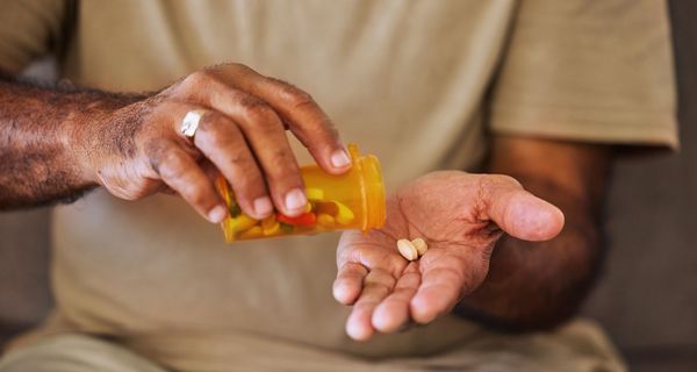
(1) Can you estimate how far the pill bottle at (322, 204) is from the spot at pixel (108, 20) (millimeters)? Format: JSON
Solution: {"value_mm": 230}
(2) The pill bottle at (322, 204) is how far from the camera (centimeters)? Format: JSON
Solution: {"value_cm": 59.2}
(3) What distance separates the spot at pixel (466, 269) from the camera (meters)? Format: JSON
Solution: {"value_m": 0.596}
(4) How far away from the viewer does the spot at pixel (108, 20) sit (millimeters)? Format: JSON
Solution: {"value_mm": 761}
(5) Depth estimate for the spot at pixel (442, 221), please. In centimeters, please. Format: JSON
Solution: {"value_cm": 63.2}
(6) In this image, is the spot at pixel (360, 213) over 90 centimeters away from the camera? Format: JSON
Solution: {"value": false}
